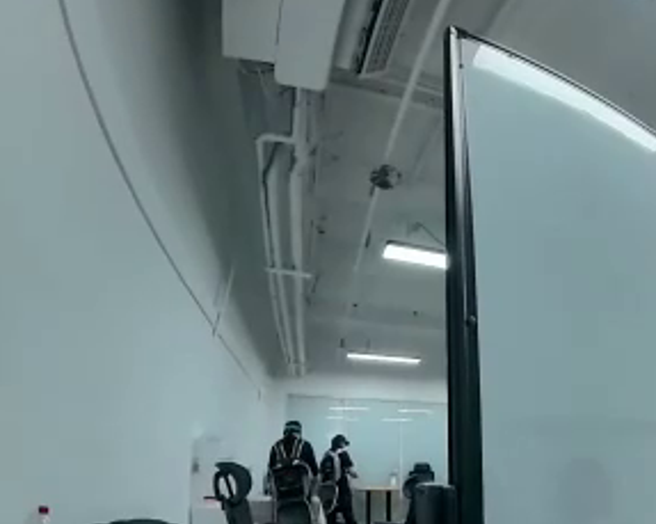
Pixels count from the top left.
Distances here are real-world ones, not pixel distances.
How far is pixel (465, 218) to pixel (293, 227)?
7.9 ft.
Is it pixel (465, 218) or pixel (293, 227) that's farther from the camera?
Pixel (293, 227).
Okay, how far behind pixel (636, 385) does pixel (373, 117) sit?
8.1 ft.
